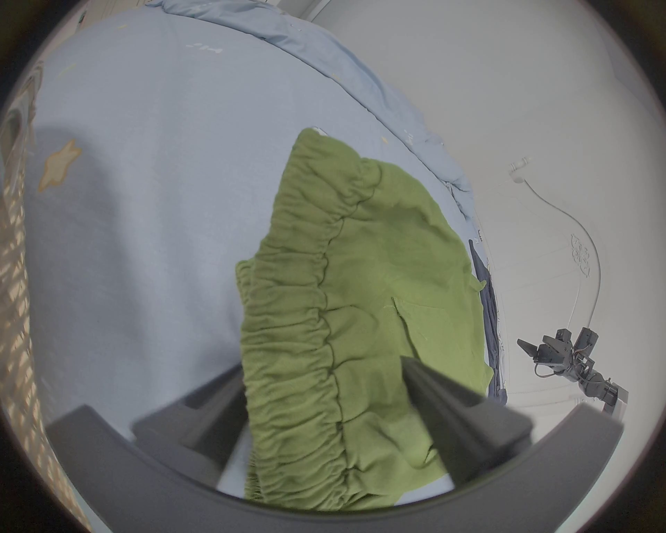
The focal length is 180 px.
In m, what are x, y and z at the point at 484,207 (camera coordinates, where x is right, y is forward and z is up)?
(1.003, 0.931, 0.387)

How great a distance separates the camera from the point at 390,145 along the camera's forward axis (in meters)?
0.312

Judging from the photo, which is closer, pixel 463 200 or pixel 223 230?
pixel 223 230

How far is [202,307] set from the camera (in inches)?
2.68

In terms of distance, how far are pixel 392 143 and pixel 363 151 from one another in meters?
0.183

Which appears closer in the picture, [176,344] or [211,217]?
[176,344]

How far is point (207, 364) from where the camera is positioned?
6.2 cm

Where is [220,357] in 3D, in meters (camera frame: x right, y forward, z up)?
(-0.050, 0.066, -0.040)

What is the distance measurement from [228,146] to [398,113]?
19.50 inches

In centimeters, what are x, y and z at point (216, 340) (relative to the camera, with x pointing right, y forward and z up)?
(-5.2, 6.8, -3.3)

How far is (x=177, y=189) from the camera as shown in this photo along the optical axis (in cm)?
7.2

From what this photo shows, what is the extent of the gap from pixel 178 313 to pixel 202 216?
0.049m

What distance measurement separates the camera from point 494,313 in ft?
1.872

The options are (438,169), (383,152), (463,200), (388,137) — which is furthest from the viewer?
(463,200)

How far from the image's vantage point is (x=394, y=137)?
37.6 cm

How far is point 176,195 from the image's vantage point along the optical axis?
71 millimetres

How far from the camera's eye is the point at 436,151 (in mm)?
481

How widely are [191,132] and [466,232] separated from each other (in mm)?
819

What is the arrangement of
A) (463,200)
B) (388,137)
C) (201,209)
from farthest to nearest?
(463,200), (388,137), (201,209)

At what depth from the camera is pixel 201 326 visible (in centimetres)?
6.5

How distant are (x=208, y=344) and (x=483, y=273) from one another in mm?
839

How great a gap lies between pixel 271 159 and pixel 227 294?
0.327 ft

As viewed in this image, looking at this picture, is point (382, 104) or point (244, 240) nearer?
point (244, 240)
